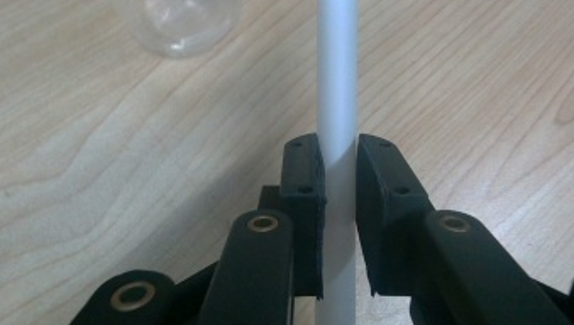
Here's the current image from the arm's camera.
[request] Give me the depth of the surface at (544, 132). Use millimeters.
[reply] 154 millimetres
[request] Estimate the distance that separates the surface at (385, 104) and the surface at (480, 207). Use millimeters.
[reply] 57 millimetres
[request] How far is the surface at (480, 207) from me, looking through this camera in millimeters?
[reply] 145 millimetres
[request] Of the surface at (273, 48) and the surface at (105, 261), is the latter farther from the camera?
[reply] nope
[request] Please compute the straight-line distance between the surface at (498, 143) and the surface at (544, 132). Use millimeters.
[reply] 23 millimetres
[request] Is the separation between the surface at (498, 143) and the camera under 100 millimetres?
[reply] nope
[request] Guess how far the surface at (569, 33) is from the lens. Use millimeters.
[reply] 168 millimetres
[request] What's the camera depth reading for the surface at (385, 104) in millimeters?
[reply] 155 millimetres
